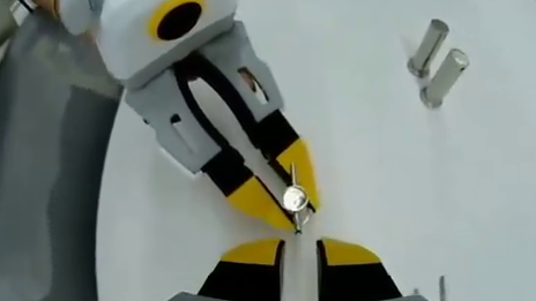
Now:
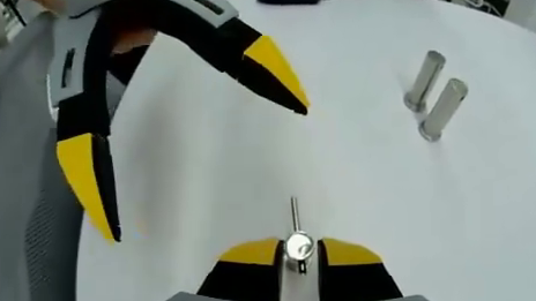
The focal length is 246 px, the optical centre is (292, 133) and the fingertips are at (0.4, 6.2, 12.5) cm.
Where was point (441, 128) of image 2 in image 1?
[442, 96]
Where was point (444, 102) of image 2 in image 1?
[444, 71]
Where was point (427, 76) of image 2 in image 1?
[431, 44]
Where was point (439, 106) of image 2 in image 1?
[440, 75]
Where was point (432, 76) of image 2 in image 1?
[435, 44]
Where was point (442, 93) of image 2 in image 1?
[443, 63]
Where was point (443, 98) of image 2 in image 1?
[443, 68]
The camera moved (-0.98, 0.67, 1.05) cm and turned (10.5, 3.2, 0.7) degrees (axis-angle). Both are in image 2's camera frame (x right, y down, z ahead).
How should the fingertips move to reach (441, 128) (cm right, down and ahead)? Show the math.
In image 1: (442, 96)
Lens distortion: large, but it mostly cancels out here
Without the rotation = (442, 96) rotated by (-10.5, -3.2, -0.7) degrees = (422, 140)
Parallax in x = 422 - 441 = -19 px
Pixels from centre = 422 - 292 = 130 px
Depth = (focal length * move right - pixels from centre * move ahead) / parallax = (246 * (-0.98) - 130 * 1.05) / (-19) = (-241.08 - 136.5) / (-19) = -377.58 / (-19) = 19.9 cm
Right of the camera ~ 13.9 cm
Down from the camera ~ -0.4 cm
Offset = (right, down, depth) - fingertips = (13.9, -0.4, 19.9) - (0.4, 6.2, 12.5) = (13.5, -6.6, 7.4) cm
Would closing now pinch that exact spot? no
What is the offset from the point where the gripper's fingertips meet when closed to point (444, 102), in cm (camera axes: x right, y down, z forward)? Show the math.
In image 1: (444, 71)
Lens distortion: too large to triangulate
Depth ~ 17.9 cm
Right of the camera ~ 12.8 cm
Down from the camera ~ -2.7 cm
Offset = (right, down, depth) - fingertips = (12.8, -2.7, 17.9) - (0.4, 6.2, 12.5) = (12.4, -8.9, 5.4) cm
Would closing now pinch that exact spot? no
